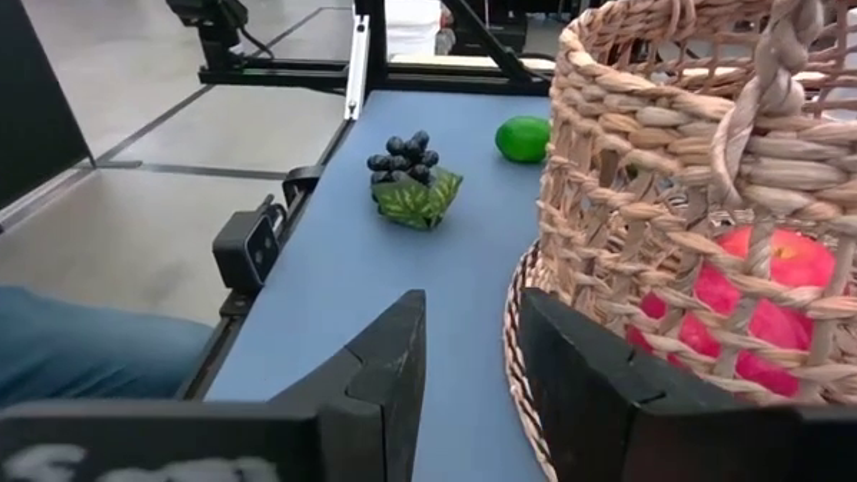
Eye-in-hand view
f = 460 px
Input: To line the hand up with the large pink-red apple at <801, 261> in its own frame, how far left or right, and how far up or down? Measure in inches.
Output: Right 7.7 in; down 2.0 in
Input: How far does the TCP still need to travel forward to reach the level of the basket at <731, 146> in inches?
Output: 1.4 in
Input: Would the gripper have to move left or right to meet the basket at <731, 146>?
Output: Right
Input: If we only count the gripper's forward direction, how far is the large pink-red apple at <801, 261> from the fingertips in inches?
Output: 5.3 in
